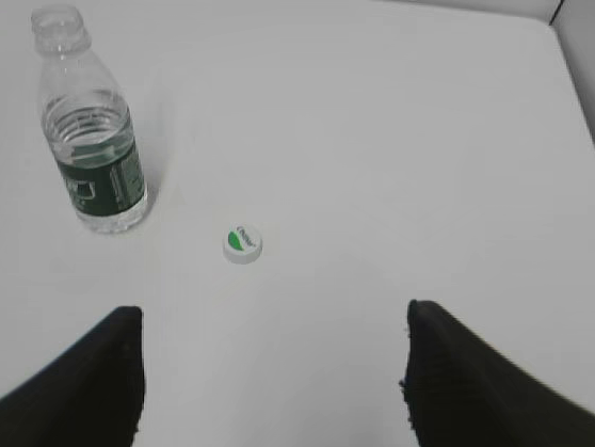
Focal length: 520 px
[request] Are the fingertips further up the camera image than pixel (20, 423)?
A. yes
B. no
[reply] A
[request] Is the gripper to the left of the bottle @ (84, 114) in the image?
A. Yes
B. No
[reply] B
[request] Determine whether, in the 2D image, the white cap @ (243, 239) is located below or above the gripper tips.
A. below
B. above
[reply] B
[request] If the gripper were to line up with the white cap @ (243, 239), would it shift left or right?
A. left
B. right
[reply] A
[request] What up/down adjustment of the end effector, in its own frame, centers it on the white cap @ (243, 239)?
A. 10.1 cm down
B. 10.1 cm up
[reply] A
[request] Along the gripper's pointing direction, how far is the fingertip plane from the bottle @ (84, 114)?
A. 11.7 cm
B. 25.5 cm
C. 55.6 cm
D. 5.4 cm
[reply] B
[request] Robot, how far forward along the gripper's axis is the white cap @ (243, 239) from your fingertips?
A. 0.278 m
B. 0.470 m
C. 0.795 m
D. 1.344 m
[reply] A
